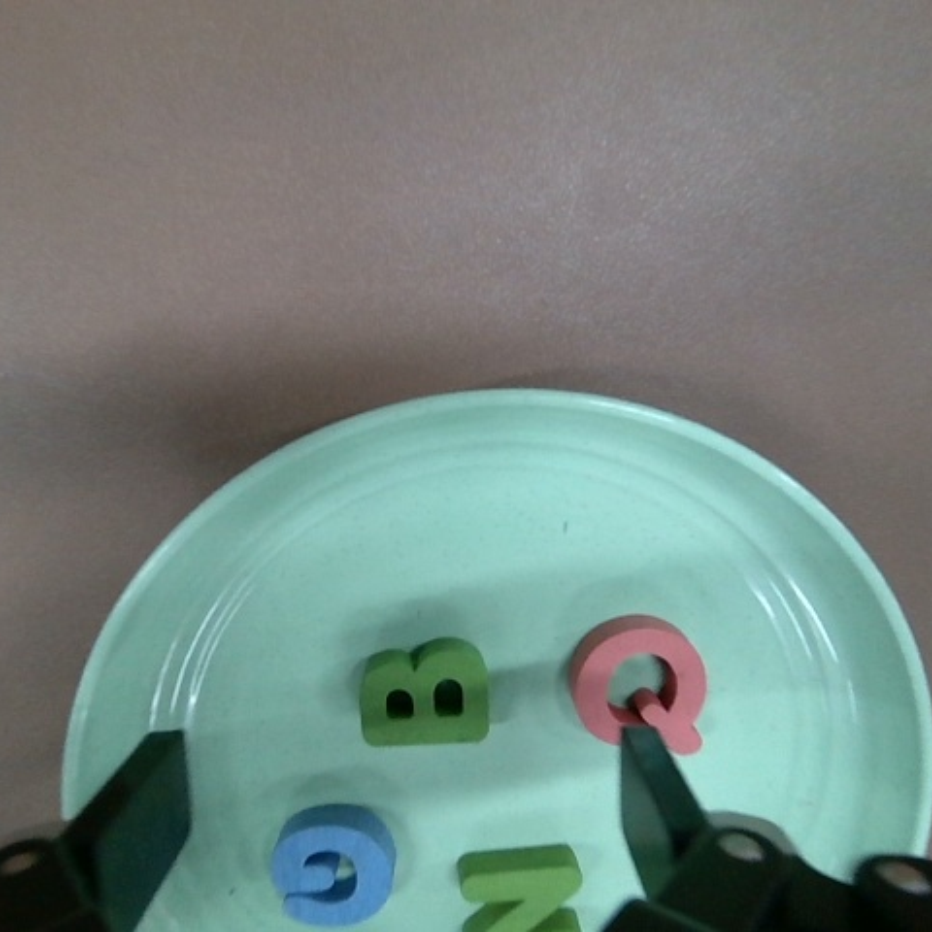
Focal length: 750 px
**Question:** What would the coordinates of the green letter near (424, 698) be in the camera's reference frame (x right, y forward, z up), in mm?
**Answer:** (-7, 178, -54)

